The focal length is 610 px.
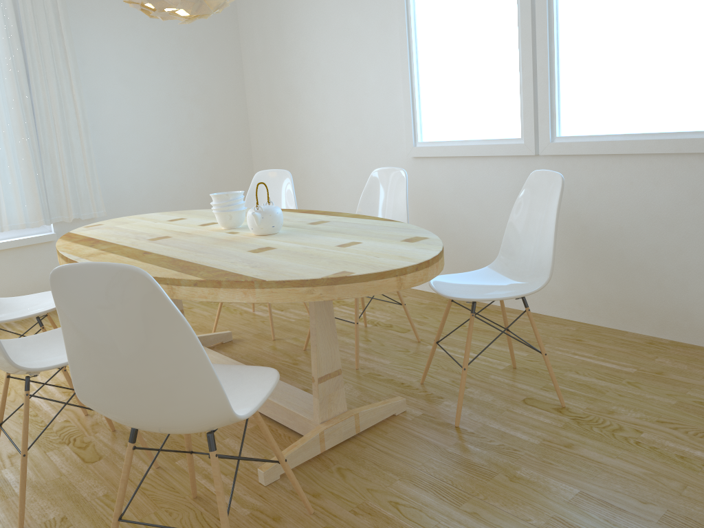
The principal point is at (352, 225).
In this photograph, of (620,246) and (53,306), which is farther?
(620,246)

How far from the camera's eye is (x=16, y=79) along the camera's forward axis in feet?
13.1

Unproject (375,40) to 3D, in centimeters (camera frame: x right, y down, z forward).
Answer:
(15, -123, 402)

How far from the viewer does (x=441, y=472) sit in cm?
198

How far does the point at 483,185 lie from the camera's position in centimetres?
358

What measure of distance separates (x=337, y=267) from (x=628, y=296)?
191 cm

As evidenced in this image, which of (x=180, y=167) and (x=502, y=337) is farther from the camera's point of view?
(x=180, y=167)

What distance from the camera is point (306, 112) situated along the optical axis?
4.68 metres

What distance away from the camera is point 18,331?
3877mm

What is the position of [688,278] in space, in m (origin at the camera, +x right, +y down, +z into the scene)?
(1.56, 0.24, 2.82)

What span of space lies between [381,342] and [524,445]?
3.86 feet

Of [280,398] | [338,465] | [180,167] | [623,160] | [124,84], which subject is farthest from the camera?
[180,167]

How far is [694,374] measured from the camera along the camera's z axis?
2.54m

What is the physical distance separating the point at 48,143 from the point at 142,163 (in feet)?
2.32

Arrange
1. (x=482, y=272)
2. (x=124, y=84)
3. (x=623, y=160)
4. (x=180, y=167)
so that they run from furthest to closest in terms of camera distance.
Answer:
(x=180, y=167)
(x=124, y=84)
(x=623, y=160)
(x=482, y=272)

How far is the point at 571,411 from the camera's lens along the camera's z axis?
7.60 ft

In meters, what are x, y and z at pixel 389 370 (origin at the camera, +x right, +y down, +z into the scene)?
(0.17, 0.67, 2.83)

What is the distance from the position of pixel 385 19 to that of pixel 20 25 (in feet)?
7.88

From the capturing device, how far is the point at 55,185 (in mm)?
4199

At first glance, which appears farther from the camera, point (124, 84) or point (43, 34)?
point (124, 84)

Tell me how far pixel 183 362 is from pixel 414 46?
2.93m

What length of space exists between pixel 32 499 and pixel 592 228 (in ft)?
8.84

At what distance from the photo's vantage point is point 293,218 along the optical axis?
2.84 m
